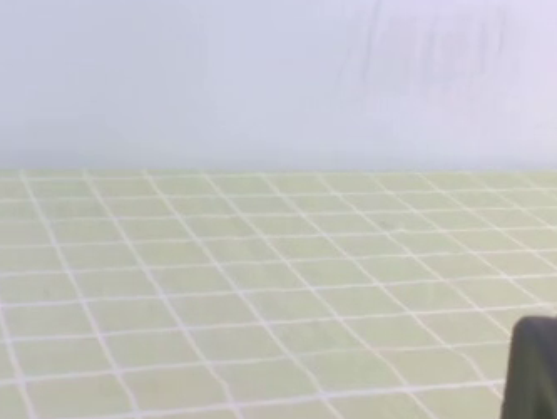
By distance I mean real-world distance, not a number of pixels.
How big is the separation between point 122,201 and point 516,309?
298 mm

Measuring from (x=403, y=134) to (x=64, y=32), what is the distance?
32.8cm

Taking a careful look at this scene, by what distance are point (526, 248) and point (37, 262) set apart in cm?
37.0

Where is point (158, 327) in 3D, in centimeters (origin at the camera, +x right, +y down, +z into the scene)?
(-6.9, 6.8, 58.0)

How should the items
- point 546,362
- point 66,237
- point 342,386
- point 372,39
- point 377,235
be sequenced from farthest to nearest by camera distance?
point 372,39 → point 377,235 → point 66,237 → point 342,386 → point 546,362

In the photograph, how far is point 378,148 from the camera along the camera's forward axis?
3.025 feet

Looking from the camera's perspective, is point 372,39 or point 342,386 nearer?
point 342,386

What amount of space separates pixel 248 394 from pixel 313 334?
0.291 ft

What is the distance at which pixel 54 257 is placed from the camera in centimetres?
65.5

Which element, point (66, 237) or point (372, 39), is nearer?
point (66, 237)

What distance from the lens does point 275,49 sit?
843mm

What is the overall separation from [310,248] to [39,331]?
235 mm

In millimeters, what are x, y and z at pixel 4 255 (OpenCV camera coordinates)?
(-178, 30, 647)

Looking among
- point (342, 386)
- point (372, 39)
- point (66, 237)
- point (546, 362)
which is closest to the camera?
point (546, 362)

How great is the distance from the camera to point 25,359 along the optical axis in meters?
0.527

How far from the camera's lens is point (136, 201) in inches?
30.47

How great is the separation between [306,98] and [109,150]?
177 millimetres

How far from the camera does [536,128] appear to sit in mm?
979

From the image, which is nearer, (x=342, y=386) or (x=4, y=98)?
(x=342, y=386)

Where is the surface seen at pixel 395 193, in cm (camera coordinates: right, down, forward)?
(10.0, -1.4, 87.4)

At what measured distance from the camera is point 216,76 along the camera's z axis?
2.734ft

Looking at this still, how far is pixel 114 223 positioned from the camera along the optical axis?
0.723 meters

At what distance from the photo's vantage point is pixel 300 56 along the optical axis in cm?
85.4
